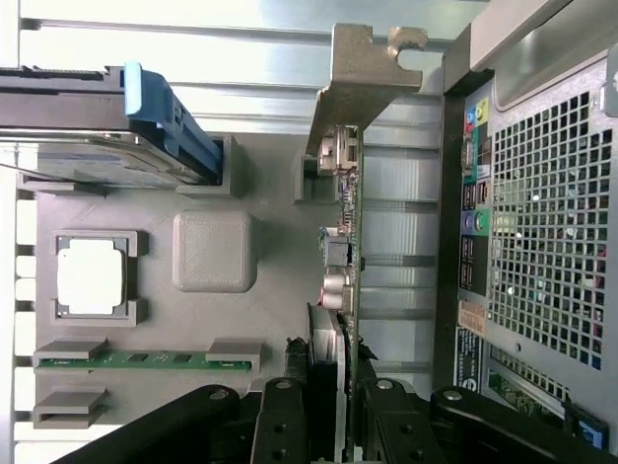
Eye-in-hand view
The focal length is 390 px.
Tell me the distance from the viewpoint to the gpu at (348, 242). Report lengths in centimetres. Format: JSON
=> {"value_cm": 13.7}
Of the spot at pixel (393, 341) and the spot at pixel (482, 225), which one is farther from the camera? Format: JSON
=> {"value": "spot at pixel (393, 341)"}
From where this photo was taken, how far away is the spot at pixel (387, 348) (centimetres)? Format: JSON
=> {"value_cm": 28.7}
